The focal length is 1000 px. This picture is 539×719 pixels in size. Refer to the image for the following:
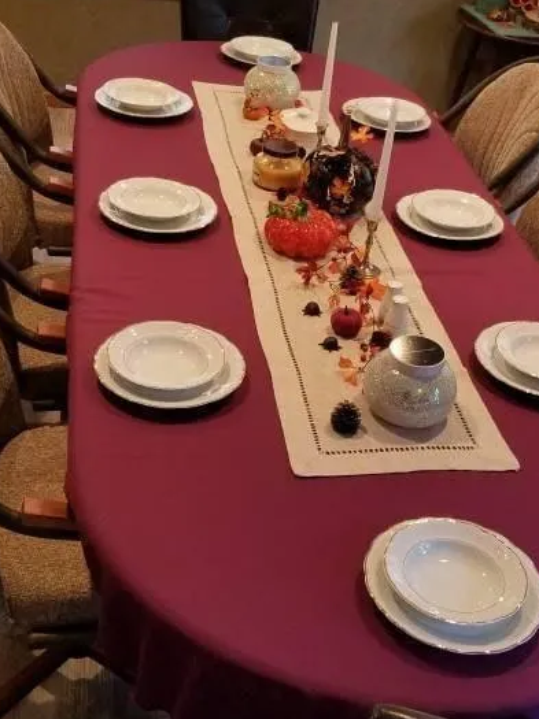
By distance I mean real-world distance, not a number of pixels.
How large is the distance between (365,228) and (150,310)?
58cm

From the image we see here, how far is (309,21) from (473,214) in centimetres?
154

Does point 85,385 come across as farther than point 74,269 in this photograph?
No

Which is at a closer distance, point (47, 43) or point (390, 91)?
point (390, 91)

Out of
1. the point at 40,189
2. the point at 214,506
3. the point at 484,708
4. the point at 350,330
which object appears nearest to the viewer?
the point at 484,708

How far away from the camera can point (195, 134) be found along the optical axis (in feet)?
8.03

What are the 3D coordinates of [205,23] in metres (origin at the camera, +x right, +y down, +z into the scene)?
(-0.22, -1.13, 3.35)

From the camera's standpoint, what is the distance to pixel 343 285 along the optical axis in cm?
186

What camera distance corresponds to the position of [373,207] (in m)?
1.85

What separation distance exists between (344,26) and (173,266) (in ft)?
9.19

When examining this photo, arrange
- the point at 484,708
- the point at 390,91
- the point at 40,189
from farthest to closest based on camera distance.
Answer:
1. the point at 390,91
2. the point at 40,189
3. the point at 484,708

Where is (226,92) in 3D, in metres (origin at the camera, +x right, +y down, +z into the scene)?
(-0.11, -0.73, 2.71)

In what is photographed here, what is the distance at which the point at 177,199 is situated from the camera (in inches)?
81.3

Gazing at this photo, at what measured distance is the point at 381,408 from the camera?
1509 mm

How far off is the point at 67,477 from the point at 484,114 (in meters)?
1.93

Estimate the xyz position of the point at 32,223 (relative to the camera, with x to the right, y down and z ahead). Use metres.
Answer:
(-0.57, -0.33, 2.43)

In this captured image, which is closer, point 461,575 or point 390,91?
point 461,575

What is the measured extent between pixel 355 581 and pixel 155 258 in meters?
0.87

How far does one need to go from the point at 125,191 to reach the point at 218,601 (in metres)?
1.09

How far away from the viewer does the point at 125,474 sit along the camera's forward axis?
139 centimetres

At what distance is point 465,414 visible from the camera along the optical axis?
1568mm

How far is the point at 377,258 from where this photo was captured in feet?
6.57

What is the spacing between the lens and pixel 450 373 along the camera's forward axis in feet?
4.93
